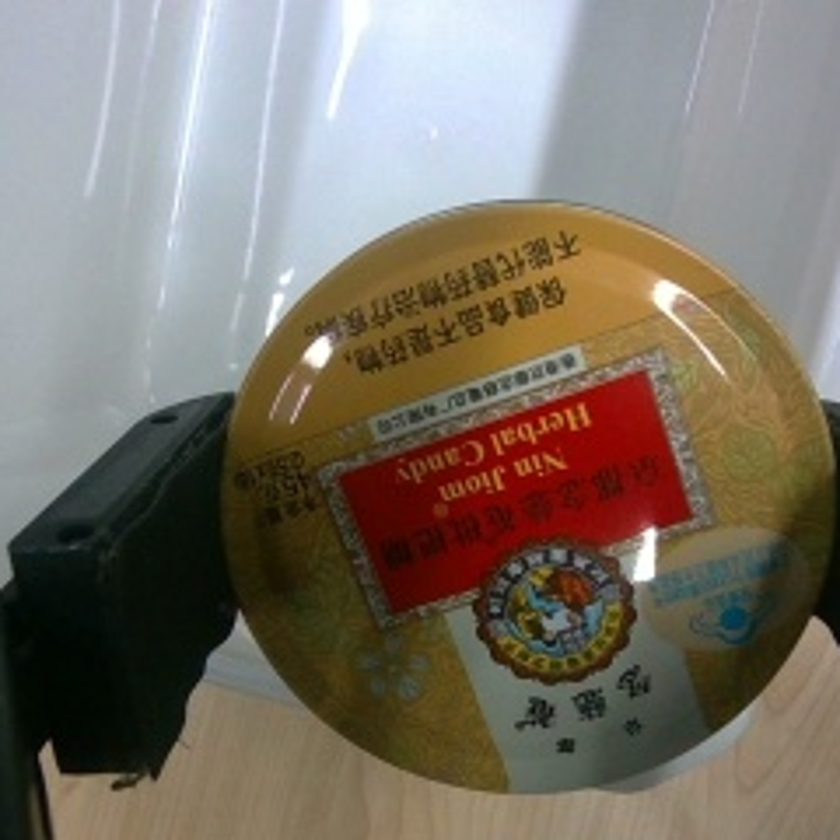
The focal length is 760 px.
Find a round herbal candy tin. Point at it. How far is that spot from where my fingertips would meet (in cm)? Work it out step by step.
Where the fingertips would meet: pixel (512, 434), depth ≈ 11.2 cm
Round herbal candy tin: pixel (530, 495), depth ≈ 8.1 cm
Ahead = object depth − fingertip depth = 8.1 − 11.2 = -3.1 cm
Right of the fingertips ≈ -0.1 cm
Down from the fingertips ≈ 0.6 cm
Distance = √(ahead² + right² + down²) = √((-3.1)² + (-0.1)² + 0.6²) = 3.2 cm
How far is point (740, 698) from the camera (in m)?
0.086
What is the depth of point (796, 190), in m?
0.224
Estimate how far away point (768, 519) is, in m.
0.082
